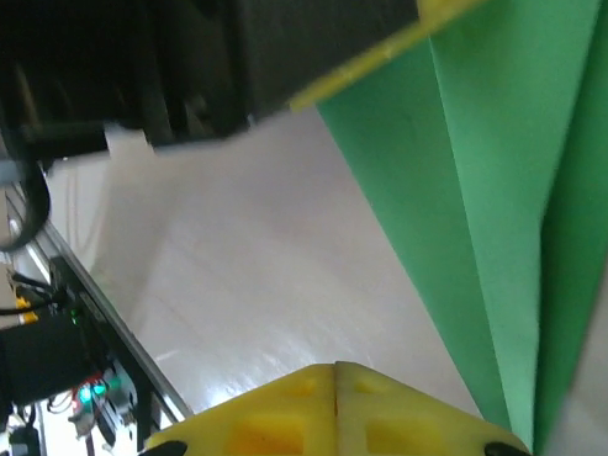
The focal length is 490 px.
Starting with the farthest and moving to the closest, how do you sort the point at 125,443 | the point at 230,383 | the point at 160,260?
the point at 125,443, the point at 160,260, the point at 230,383

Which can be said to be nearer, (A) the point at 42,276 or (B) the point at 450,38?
(B) the point at 450,38

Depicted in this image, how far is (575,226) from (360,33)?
6.3cm

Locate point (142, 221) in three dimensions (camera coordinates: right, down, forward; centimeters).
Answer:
(-9.6, -0.4, 29.5)

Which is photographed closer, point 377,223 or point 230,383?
point 377,223

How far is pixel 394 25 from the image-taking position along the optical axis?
8.1cm

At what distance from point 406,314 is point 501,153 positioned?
5.8 cm

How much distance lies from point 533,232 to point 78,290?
0.399 m

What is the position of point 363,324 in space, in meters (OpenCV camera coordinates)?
(0.020, 0.032, 0.162)

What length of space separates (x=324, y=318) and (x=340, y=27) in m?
0.117

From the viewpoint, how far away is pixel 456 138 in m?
0.122

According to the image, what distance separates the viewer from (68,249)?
44.2 centimetres

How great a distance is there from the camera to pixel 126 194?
30.9cm

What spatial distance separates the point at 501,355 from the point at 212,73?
0.097 metres

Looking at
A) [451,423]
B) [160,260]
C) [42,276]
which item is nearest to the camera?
[451,423]

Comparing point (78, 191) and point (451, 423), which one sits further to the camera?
point (78, 191)

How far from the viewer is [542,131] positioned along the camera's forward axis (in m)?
0.104

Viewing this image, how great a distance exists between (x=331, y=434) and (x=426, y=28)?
69 mm

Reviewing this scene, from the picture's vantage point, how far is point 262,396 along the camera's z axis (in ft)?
0.256

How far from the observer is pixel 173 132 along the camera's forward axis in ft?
0.305

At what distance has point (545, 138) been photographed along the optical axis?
0.104 m

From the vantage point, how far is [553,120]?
10.2cm

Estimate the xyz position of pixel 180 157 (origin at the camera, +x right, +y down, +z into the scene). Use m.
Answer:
(-0.061, -0.035, 0.243)
